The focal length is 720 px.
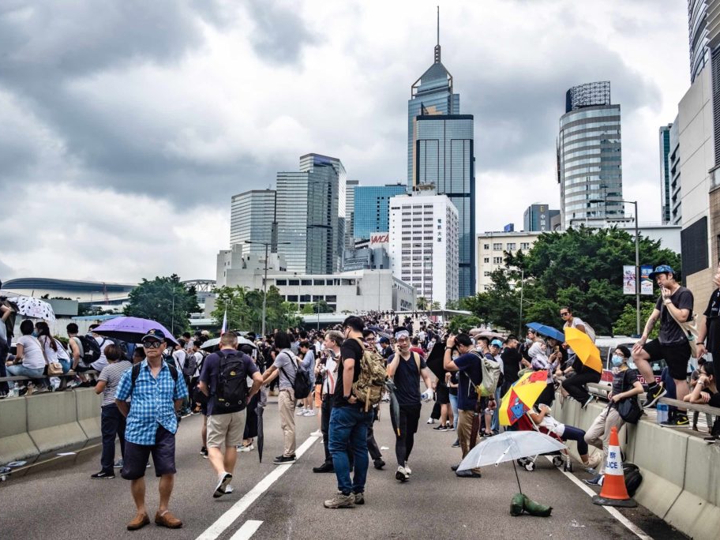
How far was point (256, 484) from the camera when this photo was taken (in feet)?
28.3

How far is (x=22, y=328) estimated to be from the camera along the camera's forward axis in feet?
38.8

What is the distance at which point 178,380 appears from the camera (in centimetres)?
698

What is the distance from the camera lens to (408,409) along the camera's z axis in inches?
375

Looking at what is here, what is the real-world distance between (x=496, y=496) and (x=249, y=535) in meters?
3.29

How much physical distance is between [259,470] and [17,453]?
358cm

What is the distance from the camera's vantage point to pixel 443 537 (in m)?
6.23

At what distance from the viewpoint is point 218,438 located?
812 cm

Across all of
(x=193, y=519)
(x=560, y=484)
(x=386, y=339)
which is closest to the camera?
(x=193, y=519)

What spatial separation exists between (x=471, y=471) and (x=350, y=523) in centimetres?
330

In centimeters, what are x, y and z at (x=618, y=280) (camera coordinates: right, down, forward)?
(1926, 79, 5348)

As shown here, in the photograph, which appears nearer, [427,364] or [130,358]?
[427,364]

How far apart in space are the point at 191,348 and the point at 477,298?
53.5m

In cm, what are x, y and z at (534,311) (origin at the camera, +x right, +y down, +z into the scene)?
(1304, 309, 5363)

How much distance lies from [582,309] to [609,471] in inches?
1767

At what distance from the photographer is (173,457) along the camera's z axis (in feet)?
22.1

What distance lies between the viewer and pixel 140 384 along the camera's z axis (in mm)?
6706

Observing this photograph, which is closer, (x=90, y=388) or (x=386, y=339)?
(x=90, y=388)

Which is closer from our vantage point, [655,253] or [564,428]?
[564,428]

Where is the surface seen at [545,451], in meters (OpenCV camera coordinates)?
(1.67, 1.64, 6.50)

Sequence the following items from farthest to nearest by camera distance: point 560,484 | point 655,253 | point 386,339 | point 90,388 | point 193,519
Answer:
1. point 655,253
2. point 386,339
3. point 90,388
4. point 560,484
5. point 193,519

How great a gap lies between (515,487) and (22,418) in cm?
730

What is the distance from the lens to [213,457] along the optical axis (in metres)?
7.97
